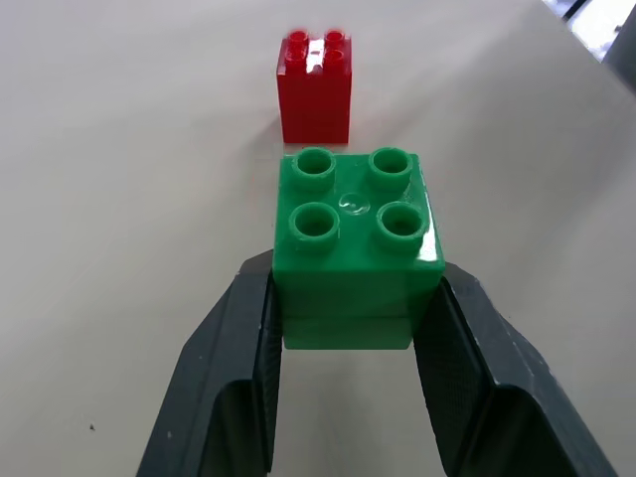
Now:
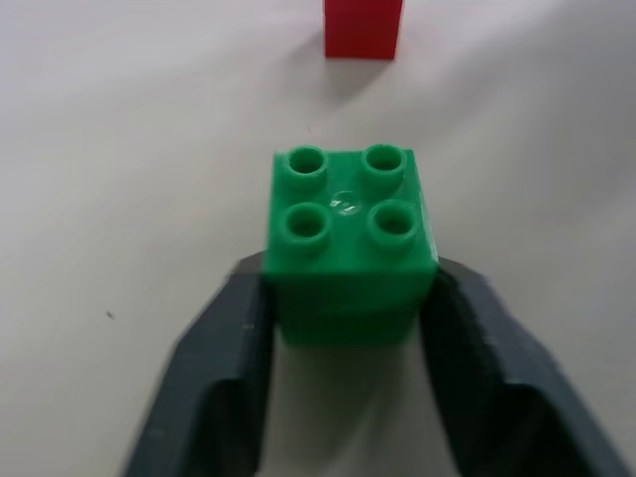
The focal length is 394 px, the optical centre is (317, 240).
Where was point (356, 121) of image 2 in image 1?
hidden
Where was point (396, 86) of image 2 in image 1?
hidden
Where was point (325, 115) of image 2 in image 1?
hidden
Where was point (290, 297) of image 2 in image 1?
on the gripper
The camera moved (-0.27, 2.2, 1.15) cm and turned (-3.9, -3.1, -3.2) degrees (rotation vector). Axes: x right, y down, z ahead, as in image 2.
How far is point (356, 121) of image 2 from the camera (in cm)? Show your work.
Match in image 1: hidden, so can't triangulate
Depth by eye ≈ 14.8 cm
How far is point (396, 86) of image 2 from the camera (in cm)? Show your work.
Match in image 1: hidden, so can't triangulate
Depth by eye ≈ 15.8 cm
